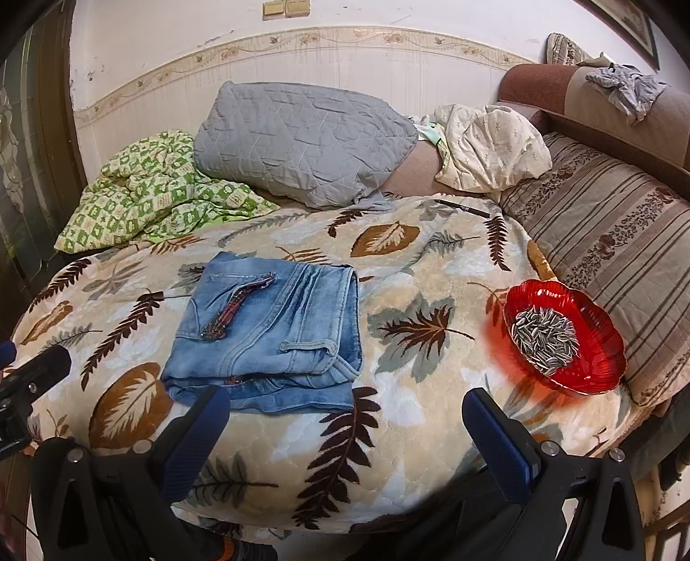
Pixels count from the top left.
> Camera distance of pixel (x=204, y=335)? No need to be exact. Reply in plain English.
Relative to the camera, pixel (x=204, y=335) sits at a depth of 0.27 m.
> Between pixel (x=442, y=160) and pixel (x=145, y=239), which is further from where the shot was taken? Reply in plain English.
Between pixel (x=145, y=239) and pixel (x=442, y=160), the greater distance from the camera belongs to pixel (x=442, y=160).
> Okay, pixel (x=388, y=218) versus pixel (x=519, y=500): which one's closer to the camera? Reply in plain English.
Comparing how far pixel (x=388, y=218) and pixel (x=519, y=500) are from the camera, the nearer is pixel (x=519, y=500).
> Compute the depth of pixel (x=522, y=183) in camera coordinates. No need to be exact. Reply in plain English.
Pixel (x=522, y=183) sits 0.63 m from the camera.
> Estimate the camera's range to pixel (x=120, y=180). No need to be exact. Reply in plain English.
The camera depth at pixel (x=120, y=180) is 0.62 m.
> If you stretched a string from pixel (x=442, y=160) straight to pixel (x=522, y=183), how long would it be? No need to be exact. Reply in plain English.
Taking depth into account, pixel (x=442, y=160) and pixel (x=522, y=183) are 0.25 m apart.
